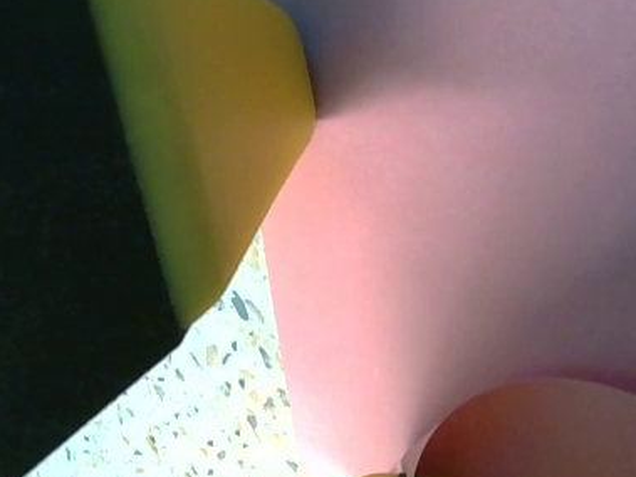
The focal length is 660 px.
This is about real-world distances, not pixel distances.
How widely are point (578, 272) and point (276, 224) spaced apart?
1.85 inches

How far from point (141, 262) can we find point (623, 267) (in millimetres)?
46

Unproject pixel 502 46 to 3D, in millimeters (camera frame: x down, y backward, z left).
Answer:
(-20, -68, -19)

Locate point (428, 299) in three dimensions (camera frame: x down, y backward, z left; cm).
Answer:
(0.8, -8.3, -1.4)

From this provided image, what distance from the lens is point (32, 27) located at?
49 mm

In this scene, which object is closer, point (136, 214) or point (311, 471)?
point (136, 214)

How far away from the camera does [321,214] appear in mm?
92

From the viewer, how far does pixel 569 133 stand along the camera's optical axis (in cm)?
6.5

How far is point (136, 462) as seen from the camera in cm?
15.2

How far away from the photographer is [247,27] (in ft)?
0.228

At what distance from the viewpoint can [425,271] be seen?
3.23 inches

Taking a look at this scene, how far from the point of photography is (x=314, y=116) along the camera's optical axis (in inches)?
3.45

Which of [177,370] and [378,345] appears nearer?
[378,345]

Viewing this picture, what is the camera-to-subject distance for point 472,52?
71mm

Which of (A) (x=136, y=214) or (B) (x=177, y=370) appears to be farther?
(B) (x=177, y=370)

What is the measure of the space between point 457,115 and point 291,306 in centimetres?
4.2

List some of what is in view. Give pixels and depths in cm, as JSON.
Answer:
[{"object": "paper", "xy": [618, 160], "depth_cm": 6.2}]
